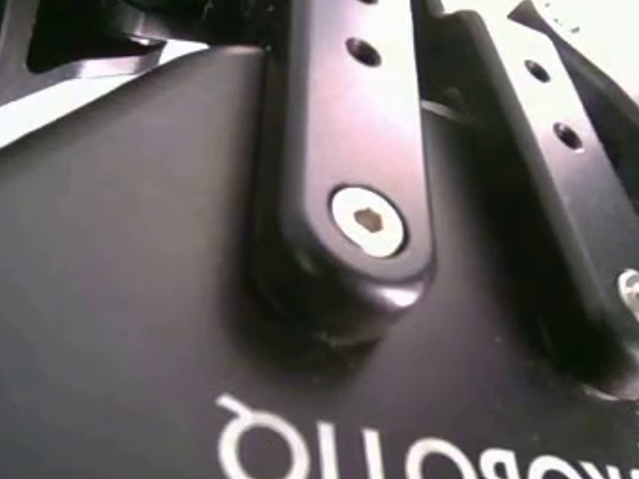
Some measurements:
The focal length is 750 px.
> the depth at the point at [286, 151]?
It's about 81 mm away.
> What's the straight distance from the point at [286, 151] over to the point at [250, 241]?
Just about 11 mm.
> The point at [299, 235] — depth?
It's roughly 72 mm from the lens.
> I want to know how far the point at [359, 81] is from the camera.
94 mm from the camera.
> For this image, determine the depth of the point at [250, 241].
77 mm from the camera.
